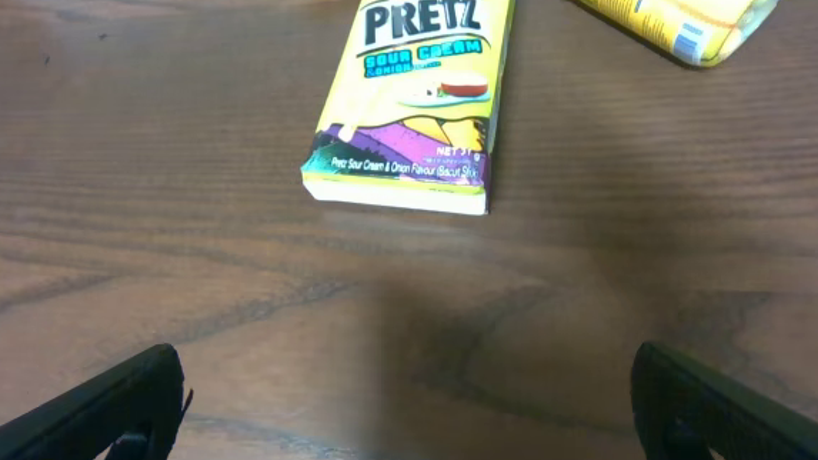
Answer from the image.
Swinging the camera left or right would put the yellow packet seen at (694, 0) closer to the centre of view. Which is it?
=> Right.
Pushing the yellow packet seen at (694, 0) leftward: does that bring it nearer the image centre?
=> Yes.
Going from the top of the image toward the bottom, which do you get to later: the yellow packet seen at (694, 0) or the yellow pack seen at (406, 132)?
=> The yellow pack.
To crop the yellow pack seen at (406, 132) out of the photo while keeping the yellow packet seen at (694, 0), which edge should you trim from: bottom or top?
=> Bottom.
